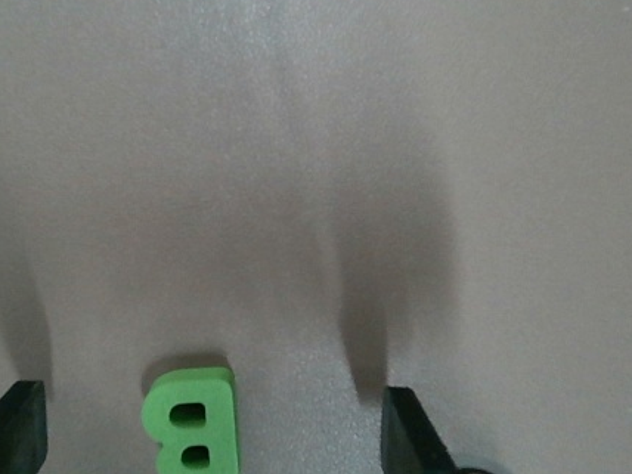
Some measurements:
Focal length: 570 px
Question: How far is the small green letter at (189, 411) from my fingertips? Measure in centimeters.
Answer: 1.0 centimeters

